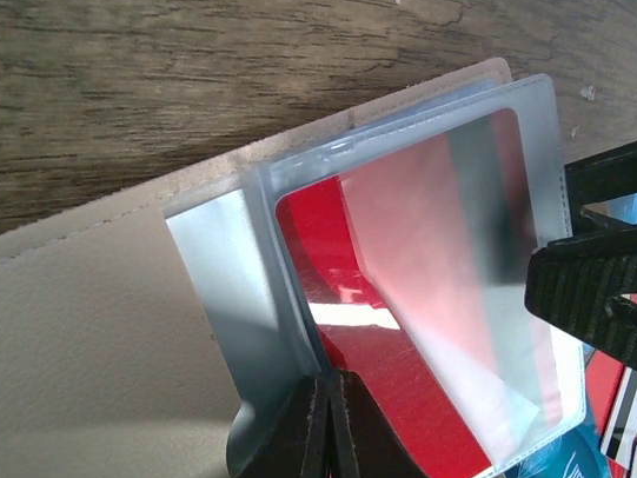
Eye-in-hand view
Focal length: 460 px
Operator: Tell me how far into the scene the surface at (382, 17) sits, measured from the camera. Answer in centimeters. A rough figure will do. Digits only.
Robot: 10
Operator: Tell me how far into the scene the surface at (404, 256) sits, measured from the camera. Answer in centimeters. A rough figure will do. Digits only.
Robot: 9
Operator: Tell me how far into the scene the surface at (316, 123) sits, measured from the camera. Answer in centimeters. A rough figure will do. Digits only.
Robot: 9
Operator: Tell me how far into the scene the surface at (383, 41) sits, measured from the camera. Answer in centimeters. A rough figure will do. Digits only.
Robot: 10
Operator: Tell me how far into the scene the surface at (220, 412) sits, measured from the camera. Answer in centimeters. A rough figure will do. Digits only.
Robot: 8
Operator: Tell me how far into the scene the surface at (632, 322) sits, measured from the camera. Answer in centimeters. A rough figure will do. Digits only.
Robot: 9
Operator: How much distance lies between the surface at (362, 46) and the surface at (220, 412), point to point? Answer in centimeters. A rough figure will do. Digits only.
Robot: 8
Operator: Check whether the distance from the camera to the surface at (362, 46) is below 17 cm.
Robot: Yes
